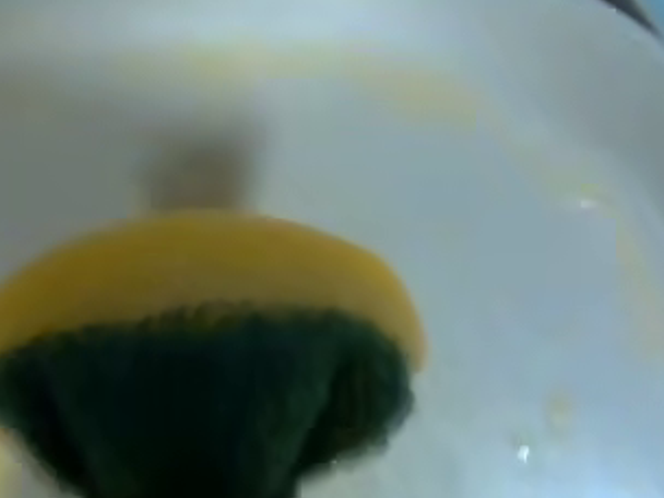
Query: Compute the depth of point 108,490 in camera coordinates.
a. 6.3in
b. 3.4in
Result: b.
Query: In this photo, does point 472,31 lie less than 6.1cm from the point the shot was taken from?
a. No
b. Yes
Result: a.
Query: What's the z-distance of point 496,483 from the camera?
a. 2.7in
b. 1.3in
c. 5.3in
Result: c.
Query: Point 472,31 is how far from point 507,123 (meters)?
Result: 0.017m
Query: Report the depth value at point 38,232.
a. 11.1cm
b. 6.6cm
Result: a.
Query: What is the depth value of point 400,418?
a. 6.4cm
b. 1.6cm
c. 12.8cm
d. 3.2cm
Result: c.
